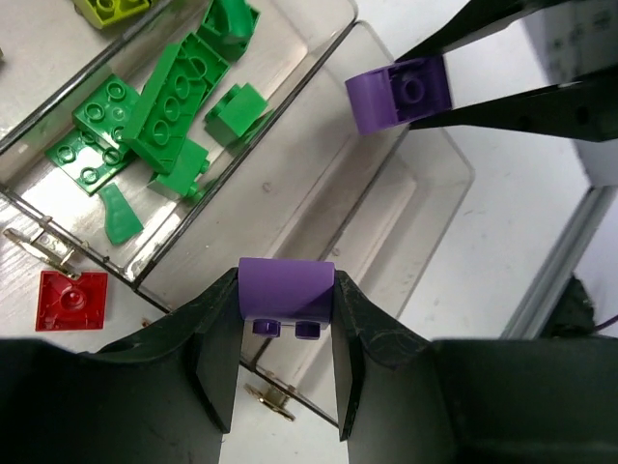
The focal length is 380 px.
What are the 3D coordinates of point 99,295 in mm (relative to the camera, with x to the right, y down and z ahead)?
(-112, 33, 210)

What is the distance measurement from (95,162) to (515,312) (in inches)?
17.87

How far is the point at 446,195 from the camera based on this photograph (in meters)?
0.32

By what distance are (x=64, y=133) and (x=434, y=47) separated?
207 millimetres

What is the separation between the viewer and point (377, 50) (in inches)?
10.66

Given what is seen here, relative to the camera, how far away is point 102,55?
0.587 feet

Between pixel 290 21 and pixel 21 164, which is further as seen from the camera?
pixel 290 21

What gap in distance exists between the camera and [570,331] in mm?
472

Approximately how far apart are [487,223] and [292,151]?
0.25 metres

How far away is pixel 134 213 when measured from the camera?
238 mm

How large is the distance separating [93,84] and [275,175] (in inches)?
5.28

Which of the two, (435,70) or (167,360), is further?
(435,70)

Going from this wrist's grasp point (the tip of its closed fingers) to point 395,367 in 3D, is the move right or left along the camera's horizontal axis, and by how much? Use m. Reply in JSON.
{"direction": "right", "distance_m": 0.016}

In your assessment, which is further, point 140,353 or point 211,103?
point 211,103

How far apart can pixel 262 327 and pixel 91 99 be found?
0.505ft

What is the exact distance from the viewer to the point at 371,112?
212 mm

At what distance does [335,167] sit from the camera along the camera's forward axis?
1.033 feet

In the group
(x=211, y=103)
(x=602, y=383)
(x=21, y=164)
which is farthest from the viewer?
(x=211, y=103)

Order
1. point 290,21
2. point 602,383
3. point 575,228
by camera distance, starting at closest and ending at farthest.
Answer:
1. point 602,383
2. point 290,21
3. point 575,228

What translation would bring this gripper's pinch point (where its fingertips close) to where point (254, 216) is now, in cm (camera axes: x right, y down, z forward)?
(-2.9, -3.1, 13.0)

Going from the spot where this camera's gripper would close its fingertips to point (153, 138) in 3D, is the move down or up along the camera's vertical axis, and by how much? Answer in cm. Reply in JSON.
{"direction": "up", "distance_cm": 6.7}

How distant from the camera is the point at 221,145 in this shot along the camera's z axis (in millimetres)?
263

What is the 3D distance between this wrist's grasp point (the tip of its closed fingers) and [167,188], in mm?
111

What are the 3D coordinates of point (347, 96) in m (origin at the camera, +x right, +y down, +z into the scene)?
(0.039, -0.118, 0.321)

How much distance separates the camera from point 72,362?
41mm

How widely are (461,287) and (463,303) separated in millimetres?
17

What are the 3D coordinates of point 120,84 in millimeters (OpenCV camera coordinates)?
(-97, -80, 200)
